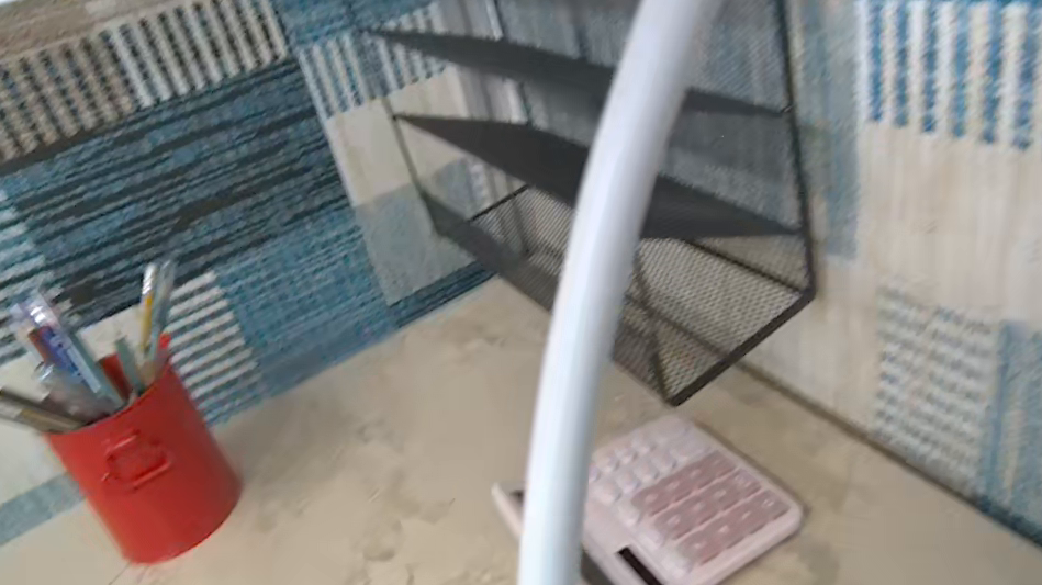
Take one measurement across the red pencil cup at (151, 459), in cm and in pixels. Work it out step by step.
Actual span ≈ 10.9 cm
Endpoints: (119, 411), (204, 538)
Span in pixels = √((204 − 119)² + (538 − 411)²) = 153 px
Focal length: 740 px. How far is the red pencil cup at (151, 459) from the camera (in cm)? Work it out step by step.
Distance from the camera = focal length × actual span ÷ span in pixels = 740 × 10.9 ÷ 153 = 52.7 cm
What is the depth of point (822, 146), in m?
0.429
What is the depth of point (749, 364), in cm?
57.2
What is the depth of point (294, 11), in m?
0.653
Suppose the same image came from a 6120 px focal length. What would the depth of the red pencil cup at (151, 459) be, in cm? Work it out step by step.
Distance from the camera = focal length × actual span ÷ span in pixels = 6120 × 10.9 ÷ 153 = 436.0 cm
